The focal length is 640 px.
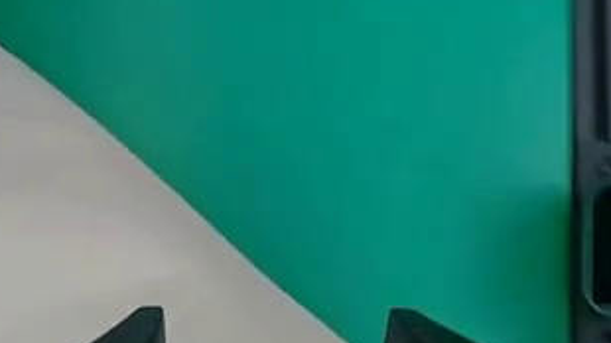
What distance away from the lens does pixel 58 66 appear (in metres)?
0.200

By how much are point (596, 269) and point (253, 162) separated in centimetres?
11.3

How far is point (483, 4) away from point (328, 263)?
4.35 inches

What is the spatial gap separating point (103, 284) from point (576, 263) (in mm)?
157

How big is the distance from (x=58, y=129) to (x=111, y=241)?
4.0 cm

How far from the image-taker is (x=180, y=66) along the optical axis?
211 mm

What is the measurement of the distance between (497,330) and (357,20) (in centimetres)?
11.4

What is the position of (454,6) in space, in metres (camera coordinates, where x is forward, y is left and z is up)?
(0.242, -0.051, 0.057)

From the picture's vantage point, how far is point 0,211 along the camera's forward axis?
0.168 metres

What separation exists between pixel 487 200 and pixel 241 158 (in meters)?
0.085

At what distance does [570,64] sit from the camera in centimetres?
25.0

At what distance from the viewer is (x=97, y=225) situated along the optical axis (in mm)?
178

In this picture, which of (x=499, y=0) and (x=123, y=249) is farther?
(x=499, y=0)

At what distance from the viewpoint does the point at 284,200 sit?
0.209 metres

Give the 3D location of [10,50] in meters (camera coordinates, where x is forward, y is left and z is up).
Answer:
(0.197, 0.095, 0.040)

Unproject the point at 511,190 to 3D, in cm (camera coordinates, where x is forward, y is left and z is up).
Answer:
(23.1, -6.8, -0.7)

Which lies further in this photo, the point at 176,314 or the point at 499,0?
the point at 499,0

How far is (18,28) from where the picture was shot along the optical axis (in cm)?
20.0

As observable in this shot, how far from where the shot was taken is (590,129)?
0.243 m

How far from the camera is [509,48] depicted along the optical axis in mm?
244
